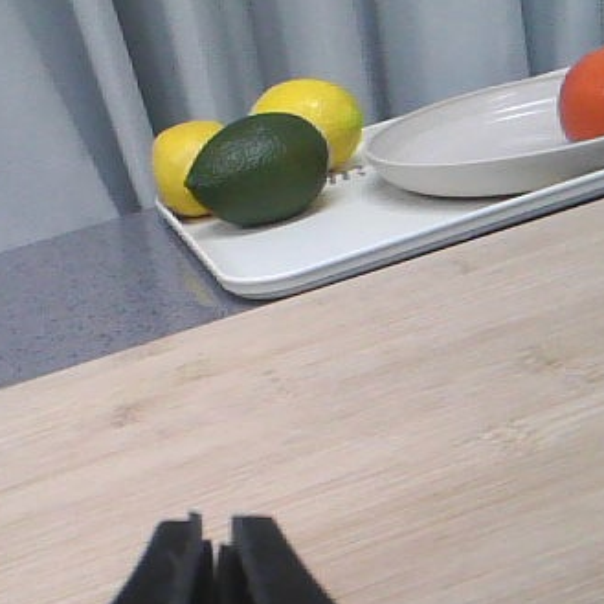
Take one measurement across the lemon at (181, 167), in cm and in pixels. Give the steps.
Real size ≈ 6.1 cm
Edge pixels: (175, 212), (189, 121)
Apparent size = √((189 − 175)² + (212 − 121)²) = 92 px
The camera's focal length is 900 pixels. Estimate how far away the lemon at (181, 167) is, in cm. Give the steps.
Distance from the camera = focal length × real size / apparent size = 900 × 6.1 / 92 = 59.7 cm
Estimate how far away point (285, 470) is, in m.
0.263
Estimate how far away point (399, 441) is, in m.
0.264
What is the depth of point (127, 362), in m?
0.369
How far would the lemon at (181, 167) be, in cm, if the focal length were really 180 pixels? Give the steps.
Distance from the camera = focal length × real size / apparent size = 180 × 6.1 / 92 = 11.9 cm
